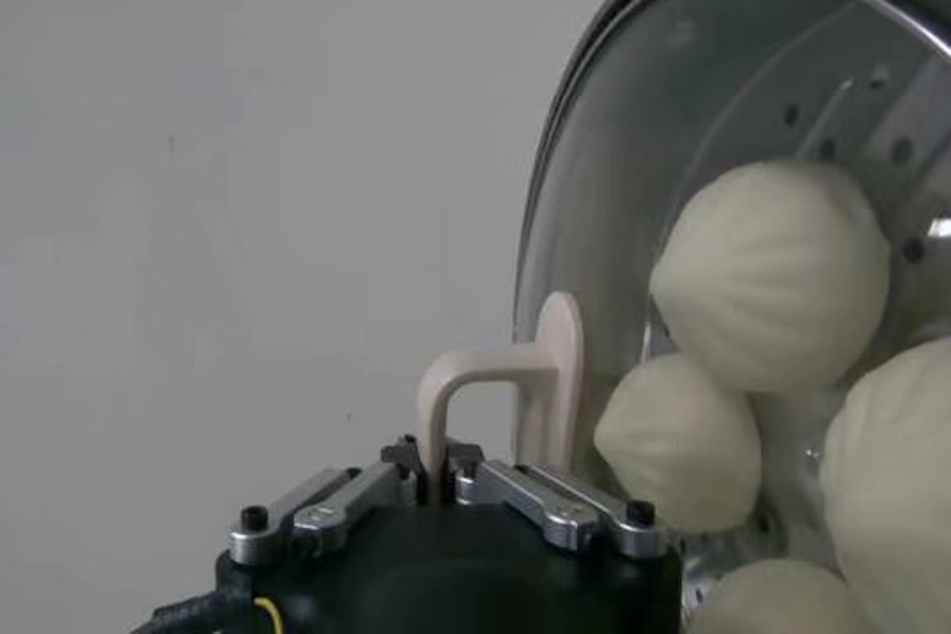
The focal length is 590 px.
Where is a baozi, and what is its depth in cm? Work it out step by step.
Position in the image: (769, 284)
Opposite edges: (769, 163), (769, 390)
Size in pixels = 390 − 163 = 227 px
Actual size ≈ 6.9 cm
Distance from the camera = focal length × actual size ÷ size in pixels = 590 × 6.9 ÷ 227 = 17.9 cm
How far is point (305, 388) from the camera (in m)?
0.49
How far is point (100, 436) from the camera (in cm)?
49.7
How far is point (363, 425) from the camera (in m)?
0.50
